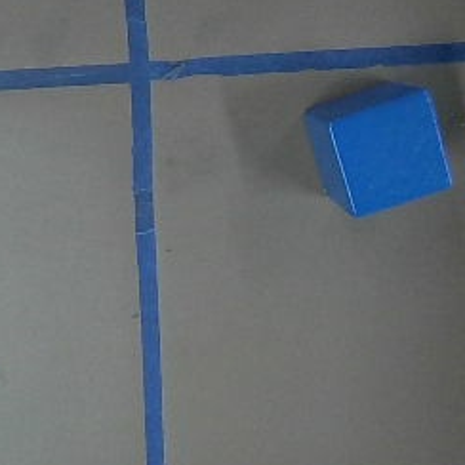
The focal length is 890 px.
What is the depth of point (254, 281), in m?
0.48
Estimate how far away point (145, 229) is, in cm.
47.1
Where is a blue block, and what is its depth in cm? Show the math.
Location: (378, 143)
Opposite edges: (318, 167), (438, 129)
Size in pixels = sqrt((438 - 318)^2 + (167 - 129)^2) = 126 px
Actual size: about 5.9 cm
Depth = focal length * actual size / size in pixels = 890 * 5.9 / 126 = 41.7 cm
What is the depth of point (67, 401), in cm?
49.4
